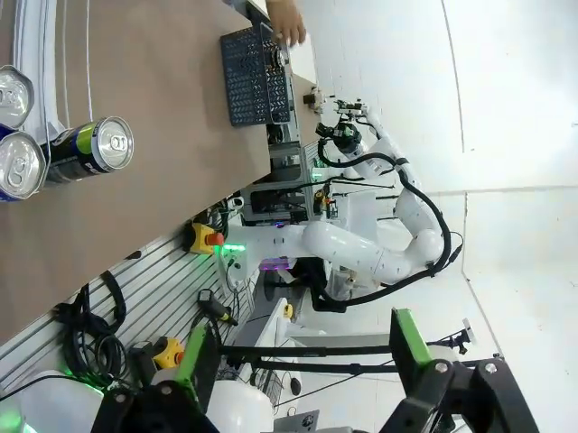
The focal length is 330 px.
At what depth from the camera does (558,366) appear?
2317 millimetres

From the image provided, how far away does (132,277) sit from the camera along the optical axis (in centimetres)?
67.4

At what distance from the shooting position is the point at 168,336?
0.786 meters

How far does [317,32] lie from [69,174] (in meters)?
4.557

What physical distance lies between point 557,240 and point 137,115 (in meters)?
5.445

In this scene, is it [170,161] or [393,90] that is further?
[393,90]

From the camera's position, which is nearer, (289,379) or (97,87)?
(97,87)

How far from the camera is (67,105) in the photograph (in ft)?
1.152

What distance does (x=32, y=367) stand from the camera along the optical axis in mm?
376

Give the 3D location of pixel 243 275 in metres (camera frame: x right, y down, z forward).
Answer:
(-0.183, 0.148, 1.127)

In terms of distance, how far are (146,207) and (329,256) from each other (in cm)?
60.2

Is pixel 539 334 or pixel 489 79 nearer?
pixel 539 334

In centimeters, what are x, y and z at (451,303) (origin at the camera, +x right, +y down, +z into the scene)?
(202.2, 91.2, 386.0)

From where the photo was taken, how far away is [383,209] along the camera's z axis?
423.1 centimetres

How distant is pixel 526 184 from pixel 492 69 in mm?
1669

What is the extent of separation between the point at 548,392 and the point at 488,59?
4.016m

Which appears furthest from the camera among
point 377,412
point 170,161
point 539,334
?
point 539,334

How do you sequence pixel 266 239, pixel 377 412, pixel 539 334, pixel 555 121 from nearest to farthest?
pixel 266 239 → pixel 377 412 → pixel 539 334 → pixel 555 121

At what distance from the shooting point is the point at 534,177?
3.726 metres

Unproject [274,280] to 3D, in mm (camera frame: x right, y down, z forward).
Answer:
(-265, 573, 3970)

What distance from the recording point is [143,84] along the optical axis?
1.686 ft

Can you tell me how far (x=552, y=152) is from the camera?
3489 mm

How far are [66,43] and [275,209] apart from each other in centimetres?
291.5
